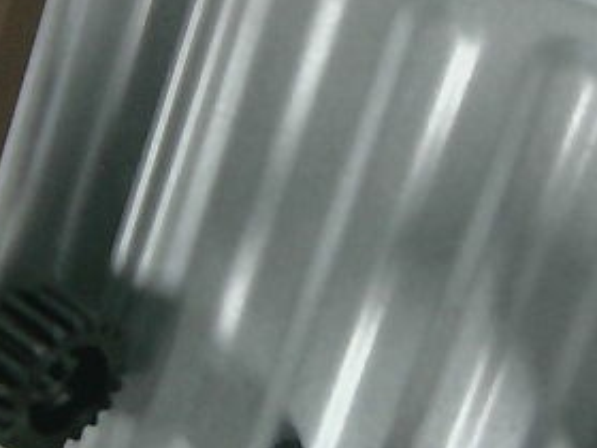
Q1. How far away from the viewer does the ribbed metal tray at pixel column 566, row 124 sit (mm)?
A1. 142 mm

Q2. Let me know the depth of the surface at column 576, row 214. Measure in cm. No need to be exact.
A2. 14 cm

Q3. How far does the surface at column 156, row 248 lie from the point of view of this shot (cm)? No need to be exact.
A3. 15 cm

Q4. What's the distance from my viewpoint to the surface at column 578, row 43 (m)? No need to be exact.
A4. 0.14 m

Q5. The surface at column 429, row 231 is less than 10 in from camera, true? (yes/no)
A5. yes

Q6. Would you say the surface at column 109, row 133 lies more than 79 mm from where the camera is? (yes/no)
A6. yes

